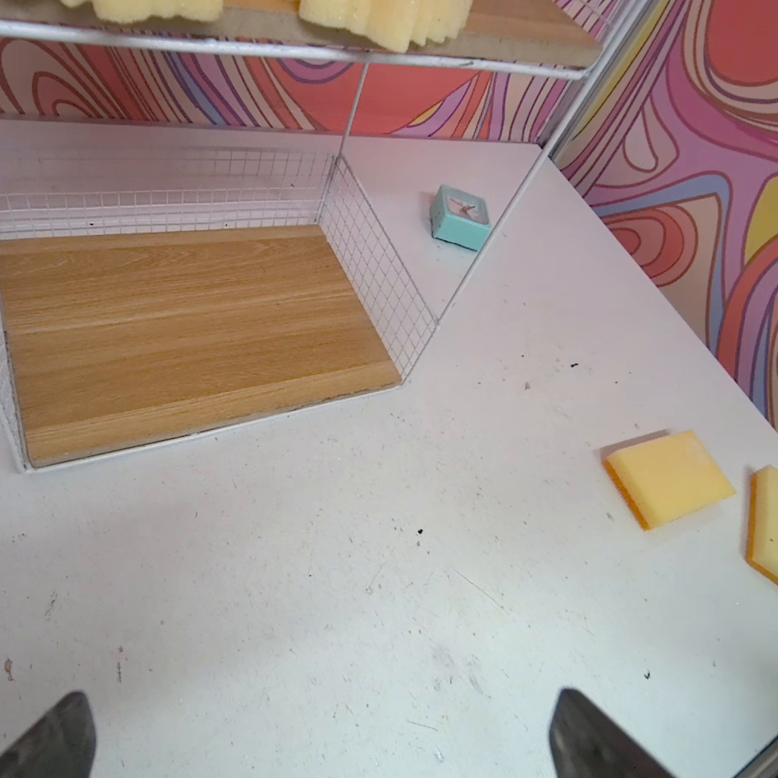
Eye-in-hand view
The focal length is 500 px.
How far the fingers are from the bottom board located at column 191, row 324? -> About 351 millimeters.
